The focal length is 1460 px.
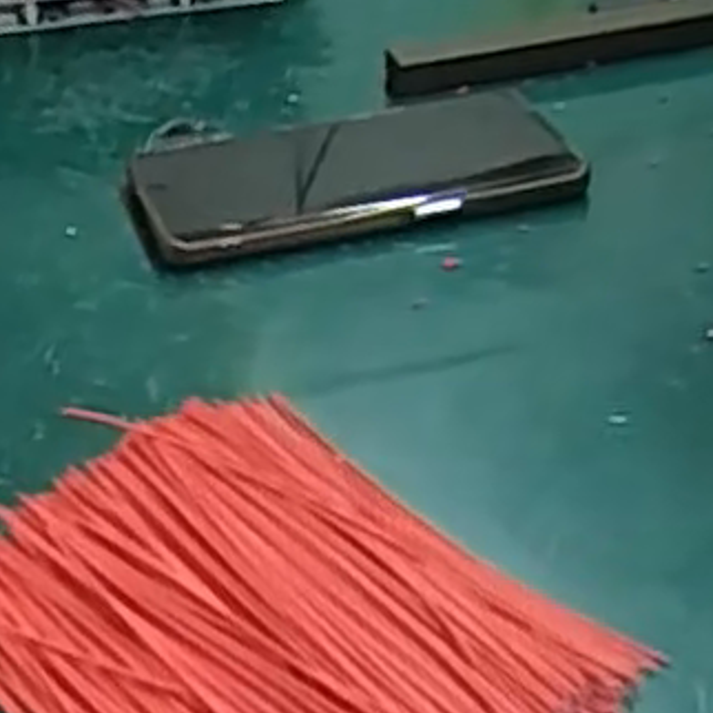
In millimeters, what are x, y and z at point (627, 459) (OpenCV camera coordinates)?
(77, 29, 429)

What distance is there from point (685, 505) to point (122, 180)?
250 millimetres

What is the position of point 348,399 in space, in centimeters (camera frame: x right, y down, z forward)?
(-0.3, 1.3, 44.5)

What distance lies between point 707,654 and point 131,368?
0.629 ft

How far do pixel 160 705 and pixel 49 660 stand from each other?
31mm

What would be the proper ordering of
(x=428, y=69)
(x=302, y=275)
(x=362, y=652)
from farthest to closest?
(x=428, y=69)
(x=302, y=275)
(x=362, y=652)

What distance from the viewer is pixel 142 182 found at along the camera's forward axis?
1.782ft

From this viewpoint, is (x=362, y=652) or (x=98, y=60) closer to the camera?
(x=362, y=652)

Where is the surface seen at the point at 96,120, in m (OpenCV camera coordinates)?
(-0.109, -0.098, 0.601)

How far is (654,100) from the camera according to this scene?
0.61 m

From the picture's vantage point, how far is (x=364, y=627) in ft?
1.16

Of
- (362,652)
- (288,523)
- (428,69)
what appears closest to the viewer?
(362,652)

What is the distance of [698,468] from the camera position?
424mm

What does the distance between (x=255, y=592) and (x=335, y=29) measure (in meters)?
0.37

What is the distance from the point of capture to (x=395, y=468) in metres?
0.42

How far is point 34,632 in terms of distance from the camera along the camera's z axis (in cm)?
36.2

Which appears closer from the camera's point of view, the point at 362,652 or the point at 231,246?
the point at 362,652

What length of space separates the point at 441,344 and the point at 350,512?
0.10 meters

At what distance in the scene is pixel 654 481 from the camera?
420 millimetres

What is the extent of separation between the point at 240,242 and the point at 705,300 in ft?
0.52

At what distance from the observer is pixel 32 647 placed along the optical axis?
35.8 centimetres

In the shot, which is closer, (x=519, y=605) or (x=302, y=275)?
(x=519, y=605)

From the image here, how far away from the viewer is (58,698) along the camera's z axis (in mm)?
350
